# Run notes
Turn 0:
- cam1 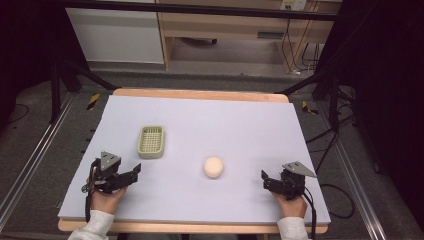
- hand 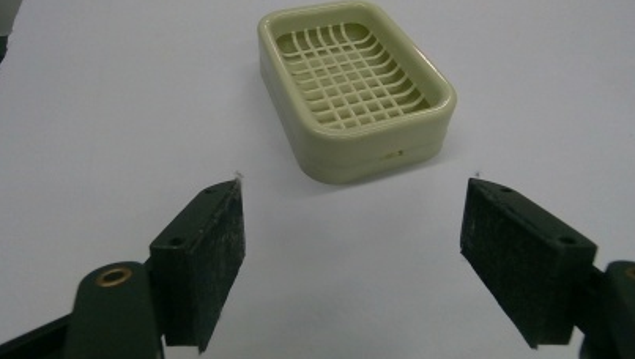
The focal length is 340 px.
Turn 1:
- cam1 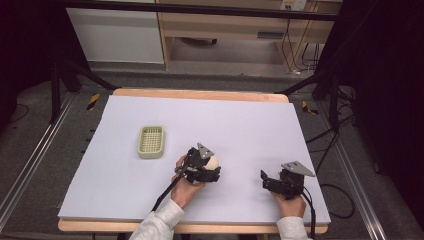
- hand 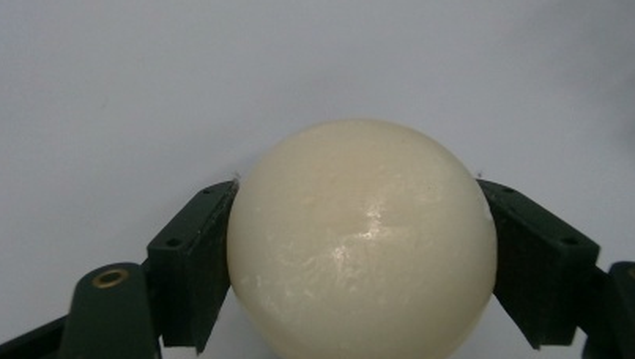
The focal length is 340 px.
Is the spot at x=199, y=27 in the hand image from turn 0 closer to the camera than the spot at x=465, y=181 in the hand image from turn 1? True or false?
False.
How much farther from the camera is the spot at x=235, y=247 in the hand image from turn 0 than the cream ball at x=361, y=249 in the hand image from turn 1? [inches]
0.9
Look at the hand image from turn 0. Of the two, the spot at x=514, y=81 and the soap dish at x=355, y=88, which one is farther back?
spot at x=514, y=81
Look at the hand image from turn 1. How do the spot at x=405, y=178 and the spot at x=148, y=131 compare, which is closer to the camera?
spot at x=405, y=178
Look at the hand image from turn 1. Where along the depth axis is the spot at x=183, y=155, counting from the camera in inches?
6.4
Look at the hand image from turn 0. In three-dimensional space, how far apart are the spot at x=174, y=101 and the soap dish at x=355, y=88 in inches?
4.5
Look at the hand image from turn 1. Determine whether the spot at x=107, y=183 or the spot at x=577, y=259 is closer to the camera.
spot at x=577, y=259
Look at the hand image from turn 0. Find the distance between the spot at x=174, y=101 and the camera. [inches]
8.6
